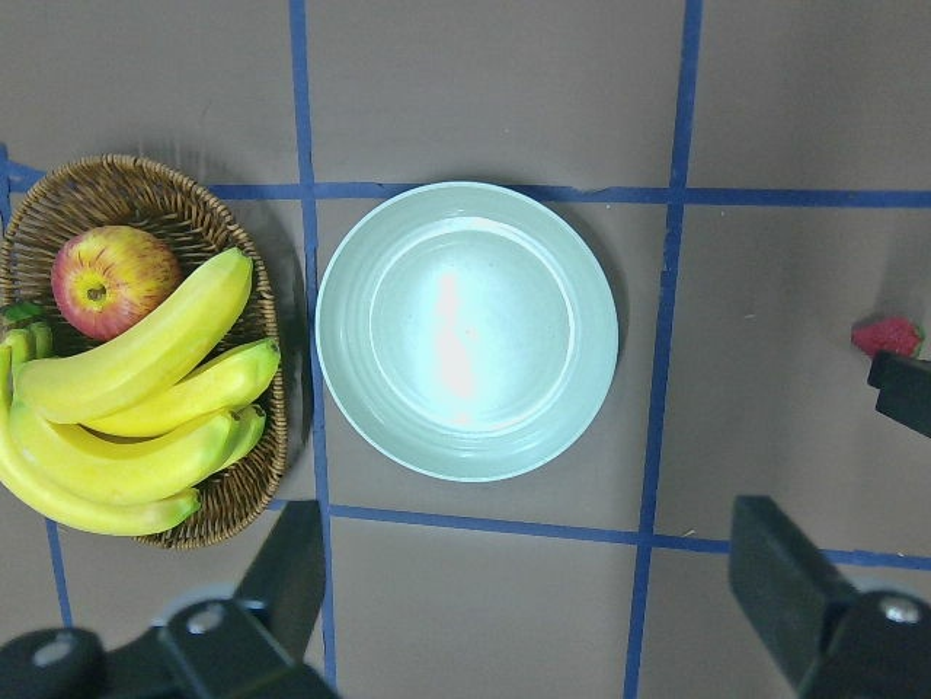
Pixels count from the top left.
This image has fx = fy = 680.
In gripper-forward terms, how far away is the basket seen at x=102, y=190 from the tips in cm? Something like 31.0 cm.
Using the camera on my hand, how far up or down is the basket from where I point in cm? The basket is 8.1 cm up.
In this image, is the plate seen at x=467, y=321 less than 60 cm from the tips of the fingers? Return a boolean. true
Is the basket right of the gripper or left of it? Left, that's it.
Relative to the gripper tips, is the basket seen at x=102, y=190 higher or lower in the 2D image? In the 2D image, the basket seen at x=102, y=190 appears higher than the gripper tips.
